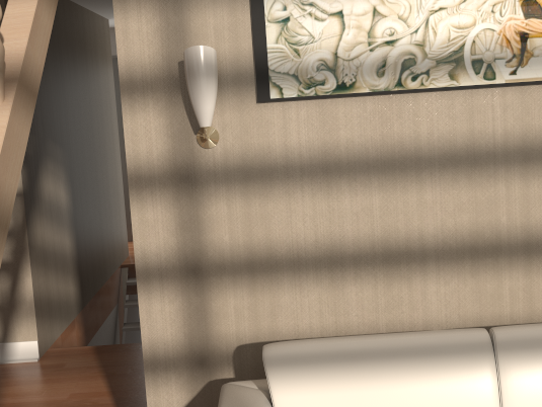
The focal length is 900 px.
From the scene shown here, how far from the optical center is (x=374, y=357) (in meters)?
2.83

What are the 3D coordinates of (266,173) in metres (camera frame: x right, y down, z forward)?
(-0.01, -0.11, 3.20)

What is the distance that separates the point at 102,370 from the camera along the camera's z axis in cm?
528

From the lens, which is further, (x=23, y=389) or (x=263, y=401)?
(x=23, y=389)

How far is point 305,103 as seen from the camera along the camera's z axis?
3.17 m

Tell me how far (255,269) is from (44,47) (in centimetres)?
138

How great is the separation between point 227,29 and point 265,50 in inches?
6.0

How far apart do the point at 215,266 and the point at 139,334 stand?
6.58 metres

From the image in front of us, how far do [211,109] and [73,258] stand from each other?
394 cm

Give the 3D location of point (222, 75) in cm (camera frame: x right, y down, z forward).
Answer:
(-17, -45, 316)

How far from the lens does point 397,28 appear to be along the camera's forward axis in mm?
3132

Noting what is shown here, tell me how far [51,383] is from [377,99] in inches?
113

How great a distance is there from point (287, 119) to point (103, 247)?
5.04m

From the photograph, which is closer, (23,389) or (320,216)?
(320,216)

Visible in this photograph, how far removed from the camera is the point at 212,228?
3.22 metres

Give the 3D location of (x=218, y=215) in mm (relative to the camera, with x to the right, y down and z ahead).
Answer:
(-189, 42, 3219)

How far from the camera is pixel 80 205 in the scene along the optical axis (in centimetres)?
709

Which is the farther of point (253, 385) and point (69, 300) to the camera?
point (69, 300)

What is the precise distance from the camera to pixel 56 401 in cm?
476

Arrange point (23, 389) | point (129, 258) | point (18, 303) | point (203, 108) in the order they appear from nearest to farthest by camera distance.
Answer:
point (203, 108) < point (23, 389) < point (18, 303) < point (129, 258)

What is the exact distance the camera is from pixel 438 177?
10.5 feet

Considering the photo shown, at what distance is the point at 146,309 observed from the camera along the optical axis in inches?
128

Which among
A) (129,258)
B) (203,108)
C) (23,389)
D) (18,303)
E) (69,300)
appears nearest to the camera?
(203,108)
